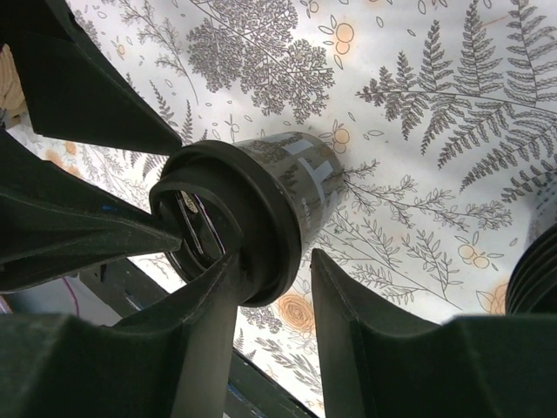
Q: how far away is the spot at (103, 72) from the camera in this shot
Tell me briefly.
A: Approximately 161 mm.
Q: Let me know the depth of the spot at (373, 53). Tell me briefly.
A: The depth is 193 mm.
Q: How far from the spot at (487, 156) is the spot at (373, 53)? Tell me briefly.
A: My estimate is 85 mm.
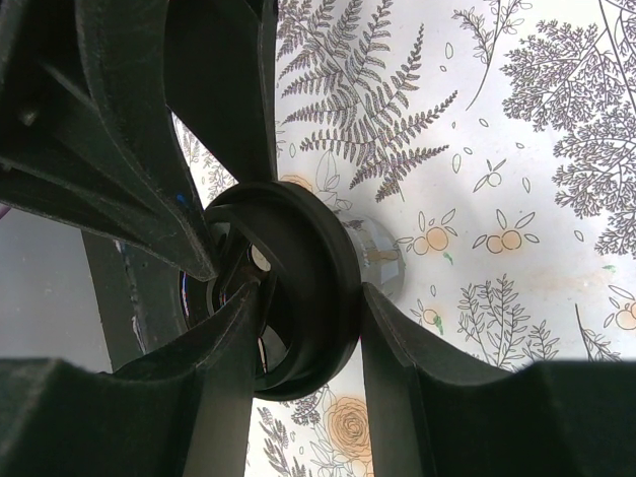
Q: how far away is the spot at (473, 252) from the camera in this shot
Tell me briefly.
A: Approximately 207 mm.
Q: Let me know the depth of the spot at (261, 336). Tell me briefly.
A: The depth is 137 mm.
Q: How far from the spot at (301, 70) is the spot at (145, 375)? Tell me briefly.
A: My estimate is 234 mm.
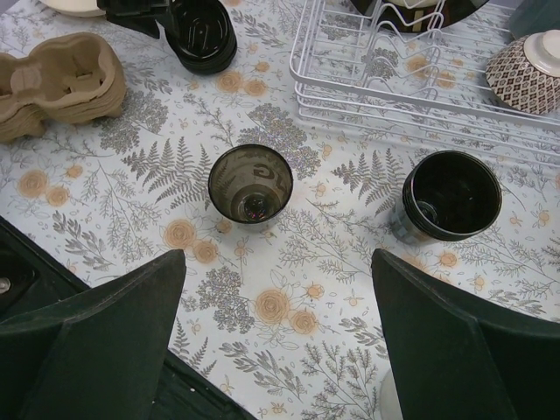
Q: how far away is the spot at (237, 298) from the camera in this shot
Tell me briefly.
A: Approximately 415 mm.
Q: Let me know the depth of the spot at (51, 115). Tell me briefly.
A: The depth is 424 mm.
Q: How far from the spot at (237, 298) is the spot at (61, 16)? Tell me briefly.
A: My estimate is 531 mm.
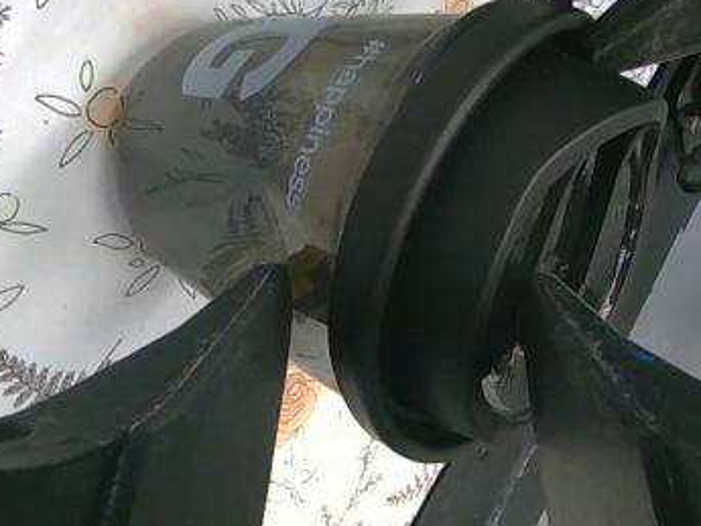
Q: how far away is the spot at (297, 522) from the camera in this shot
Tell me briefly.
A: Approximately 288 mm.
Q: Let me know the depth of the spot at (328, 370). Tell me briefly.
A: The depth is 144 mm.
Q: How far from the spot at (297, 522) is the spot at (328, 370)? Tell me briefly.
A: My estimate is 161 mm.
